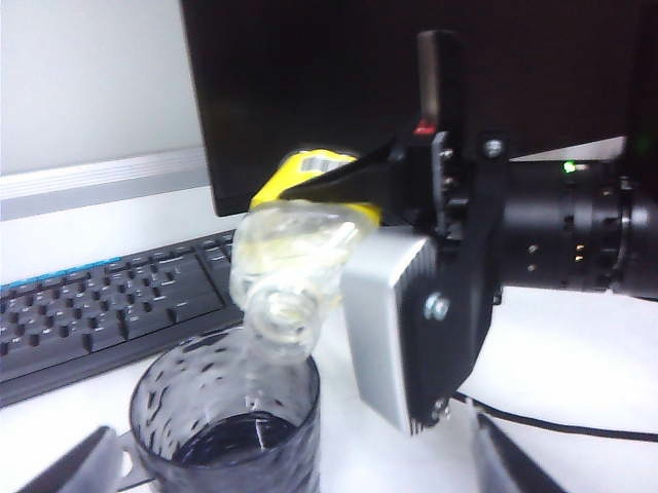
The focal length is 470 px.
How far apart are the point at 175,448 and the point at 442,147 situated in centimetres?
18.1

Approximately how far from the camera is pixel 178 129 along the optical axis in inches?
16.95

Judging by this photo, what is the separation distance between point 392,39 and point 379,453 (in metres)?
0.298

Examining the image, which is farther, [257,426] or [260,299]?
[257,426]

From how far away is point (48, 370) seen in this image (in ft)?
1.021

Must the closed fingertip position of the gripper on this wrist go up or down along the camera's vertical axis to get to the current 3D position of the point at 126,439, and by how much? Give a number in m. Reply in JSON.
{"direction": "down", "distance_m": 0.038}

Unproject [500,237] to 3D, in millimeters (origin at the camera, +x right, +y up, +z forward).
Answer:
(60, 4, 171)

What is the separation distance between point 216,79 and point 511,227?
237 millimetres

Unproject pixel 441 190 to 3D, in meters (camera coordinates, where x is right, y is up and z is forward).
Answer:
(0.039, 0.021, 0.174)

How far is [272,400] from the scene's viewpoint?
0.782ft

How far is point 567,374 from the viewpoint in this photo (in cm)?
32.8

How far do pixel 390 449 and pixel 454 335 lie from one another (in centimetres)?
16.2

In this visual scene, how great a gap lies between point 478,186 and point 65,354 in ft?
0.971

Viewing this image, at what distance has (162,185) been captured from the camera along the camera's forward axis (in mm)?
432

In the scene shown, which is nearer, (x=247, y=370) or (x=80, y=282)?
(x=247, y=370)

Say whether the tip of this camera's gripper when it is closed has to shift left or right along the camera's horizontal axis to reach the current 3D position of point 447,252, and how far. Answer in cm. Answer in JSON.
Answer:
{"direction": "right", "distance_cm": 4.5}

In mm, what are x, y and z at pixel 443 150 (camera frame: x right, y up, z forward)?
(40, 37, 175)

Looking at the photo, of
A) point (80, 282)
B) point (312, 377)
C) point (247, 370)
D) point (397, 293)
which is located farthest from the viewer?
point (80, 282)

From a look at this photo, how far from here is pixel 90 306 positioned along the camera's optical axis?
1.193ft

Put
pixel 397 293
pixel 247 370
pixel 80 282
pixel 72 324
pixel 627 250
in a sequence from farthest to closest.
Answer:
pixel 80 282 > pixel 72 324 > pixel 247 370 > pixel 627 250 > pixel 397 293

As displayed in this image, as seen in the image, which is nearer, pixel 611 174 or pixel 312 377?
pixel 611 174

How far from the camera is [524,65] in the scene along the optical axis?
0.432m

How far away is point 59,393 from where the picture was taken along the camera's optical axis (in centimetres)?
31.7

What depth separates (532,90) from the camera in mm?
451

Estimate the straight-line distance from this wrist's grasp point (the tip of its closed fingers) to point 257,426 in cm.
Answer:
16.0

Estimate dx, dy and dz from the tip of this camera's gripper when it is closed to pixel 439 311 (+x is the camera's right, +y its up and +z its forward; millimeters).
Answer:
(39, 19, 40)

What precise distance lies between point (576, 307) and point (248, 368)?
0.971ft
